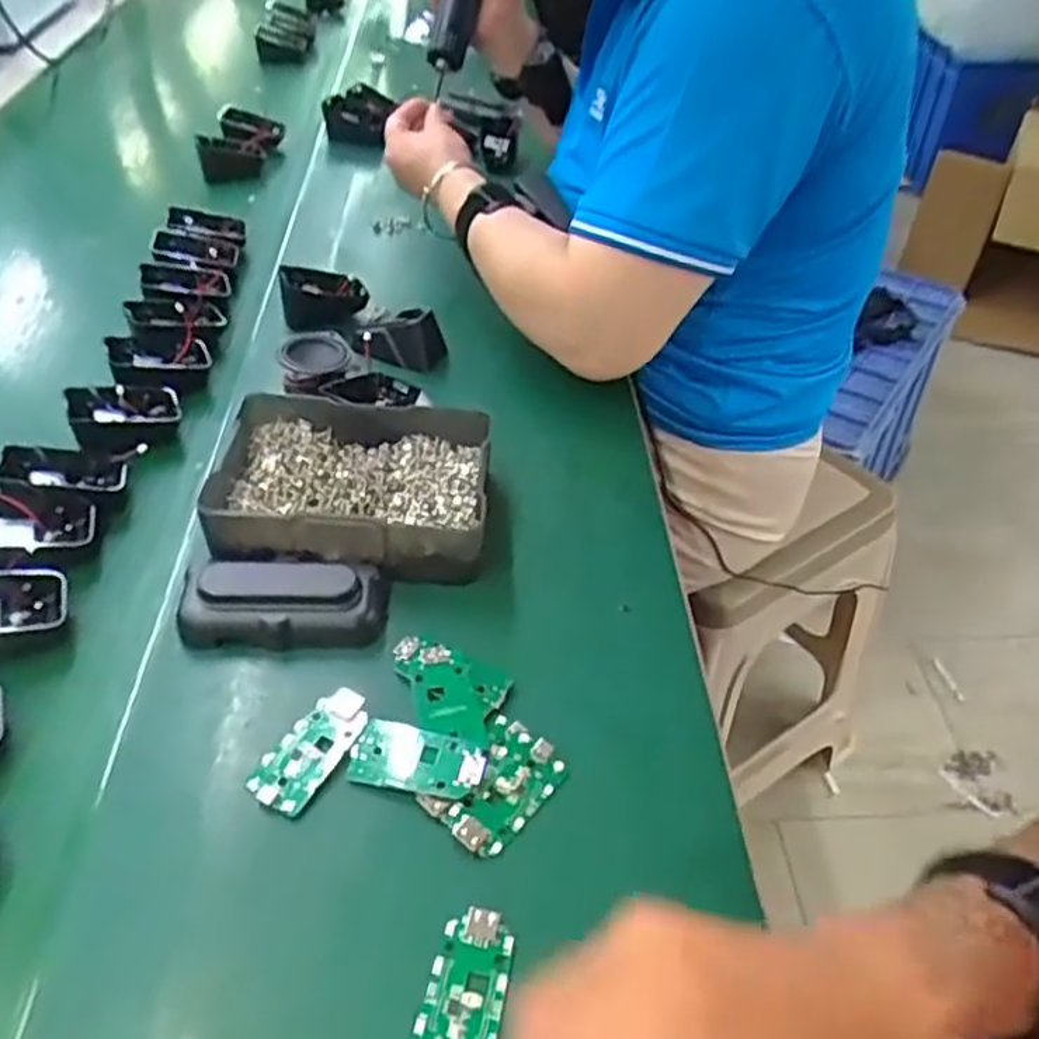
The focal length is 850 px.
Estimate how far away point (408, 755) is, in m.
0.398
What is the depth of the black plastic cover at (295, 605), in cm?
46.0
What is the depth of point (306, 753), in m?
0.400
